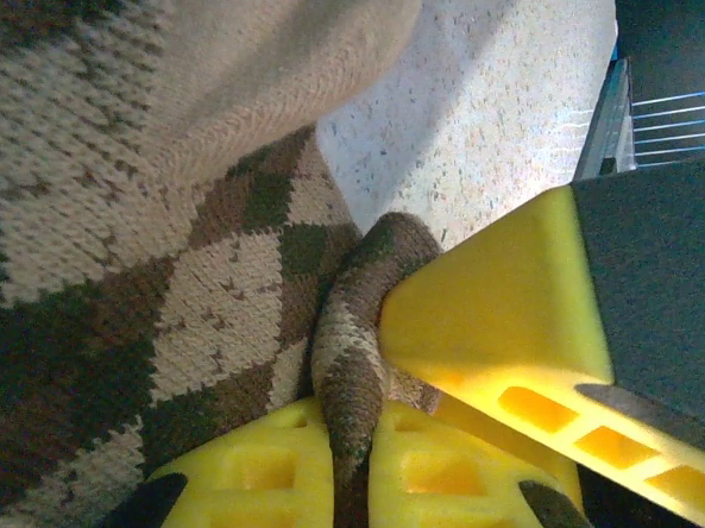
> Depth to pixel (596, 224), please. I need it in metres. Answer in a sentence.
Pixel (596, 224) sits 0.074 m from the camera.
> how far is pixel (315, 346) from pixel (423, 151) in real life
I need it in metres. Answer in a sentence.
The segment joining pixel (423, 151) and pixel (315, 346) has a length of 0.086 m.
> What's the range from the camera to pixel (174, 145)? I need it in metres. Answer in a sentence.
Seen from the camera, pixel (174, 145) lies at a depth of 0.072 m.
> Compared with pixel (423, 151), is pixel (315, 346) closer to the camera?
yes
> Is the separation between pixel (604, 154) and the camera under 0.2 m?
no
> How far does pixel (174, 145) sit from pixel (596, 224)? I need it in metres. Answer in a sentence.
The 3D distance between pixel (596, 224) and pixel (174, 145) comes to 0.068 m.
